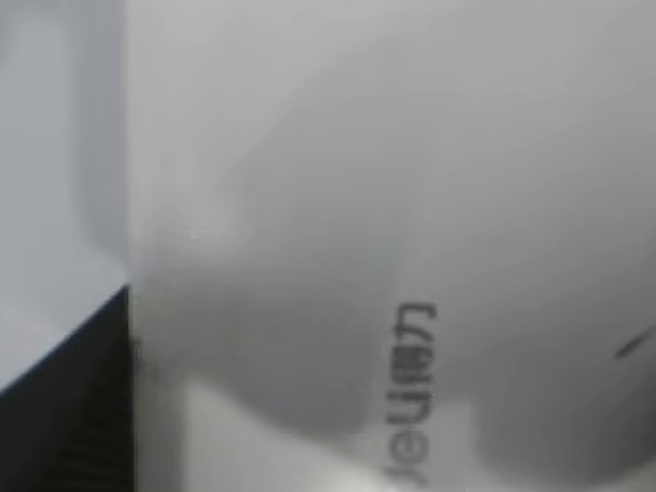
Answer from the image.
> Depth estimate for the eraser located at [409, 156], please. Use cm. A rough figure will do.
roughly 9 centimetres
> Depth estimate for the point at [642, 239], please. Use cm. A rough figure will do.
roughly 10 centimetres
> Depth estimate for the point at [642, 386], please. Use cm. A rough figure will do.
roughly 10 centimetres
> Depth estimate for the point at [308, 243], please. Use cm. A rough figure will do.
roughly 10 centimetres
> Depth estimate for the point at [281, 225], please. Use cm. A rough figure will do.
roughly 10 centimetres
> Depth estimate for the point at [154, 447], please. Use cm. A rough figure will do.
roughly 11 centimetres
